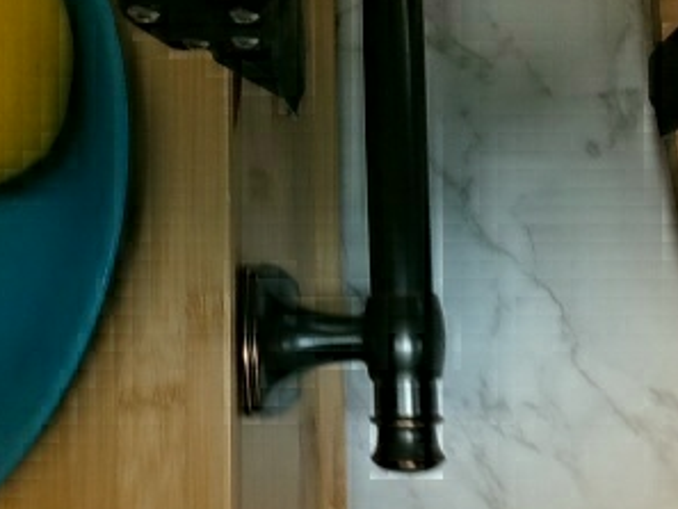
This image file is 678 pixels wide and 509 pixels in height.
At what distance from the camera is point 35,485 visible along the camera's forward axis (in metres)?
0.216

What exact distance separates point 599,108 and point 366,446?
181 mm

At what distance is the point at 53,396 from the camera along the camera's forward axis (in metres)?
0.197

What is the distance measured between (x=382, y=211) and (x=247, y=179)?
4.7 centimetres

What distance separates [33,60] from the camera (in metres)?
0.183

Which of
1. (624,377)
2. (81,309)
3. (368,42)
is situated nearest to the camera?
(81,309)

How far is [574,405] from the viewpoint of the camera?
0.299 m

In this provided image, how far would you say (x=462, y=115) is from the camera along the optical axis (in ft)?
1.061

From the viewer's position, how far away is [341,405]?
1.036 ft

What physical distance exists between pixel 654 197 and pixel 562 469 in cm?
12.0

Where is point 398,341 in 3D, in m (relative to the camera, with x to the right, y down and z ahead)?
(0.019, 0.028, 0.228)

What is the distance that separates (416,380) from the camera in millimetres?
227

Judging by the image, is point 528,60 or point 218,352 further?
point 528,60

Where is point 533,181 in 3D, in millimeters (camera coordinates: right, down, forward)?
(86, -32, 312)

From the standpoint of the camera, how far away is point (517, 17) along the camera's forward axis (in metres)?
0.320

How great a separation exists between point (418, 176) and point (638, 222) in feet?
0.381

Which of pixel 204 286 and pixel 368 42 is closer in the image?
pixel 204 286

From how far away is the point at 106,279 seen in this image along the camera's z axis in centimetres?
19.5

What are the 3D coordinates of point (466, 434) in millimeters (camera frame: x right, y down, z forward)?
(56, 79, 310)

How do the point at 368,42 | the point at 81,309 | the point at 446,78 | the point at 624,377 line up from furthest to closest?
the point at 446,78 > the point at 624,377 > the point at 368,42 > the point at 81,309

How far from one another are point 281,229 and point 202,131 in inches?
2.55

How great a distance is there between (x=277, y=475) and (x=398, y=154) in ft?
0.389

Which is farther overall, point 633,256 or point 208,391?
point 633,256
